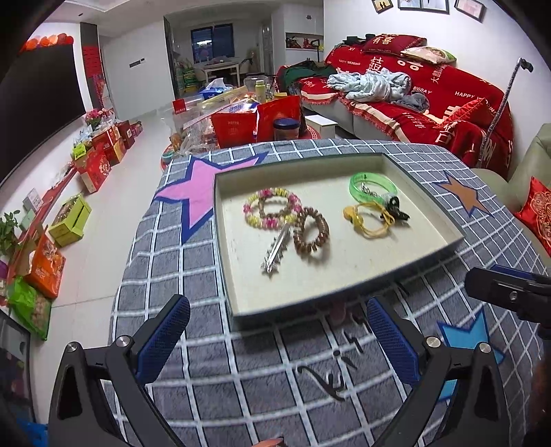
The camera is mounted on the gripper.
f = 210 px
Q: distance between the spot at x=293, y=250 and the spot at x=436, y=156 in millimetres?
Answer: 502 millimeters
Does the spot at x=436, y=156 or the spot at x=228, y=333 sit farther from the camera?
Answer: the spot at x=436, y=156
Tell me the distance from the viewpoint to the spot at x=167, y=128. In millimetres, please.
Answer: 2391 millimeters
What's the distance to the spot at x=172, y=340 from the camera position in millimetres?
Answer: 84 millimeters
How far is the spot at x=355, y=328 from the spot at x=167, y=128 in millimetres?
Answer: 3159 millimeters
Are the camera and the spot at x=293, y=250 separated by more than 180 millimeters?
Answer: yep
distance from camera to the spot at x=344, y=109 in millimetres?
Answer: 1409 millimeters
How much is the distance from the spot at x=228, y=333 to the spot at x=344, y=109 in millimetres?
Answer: 1740 millimeters
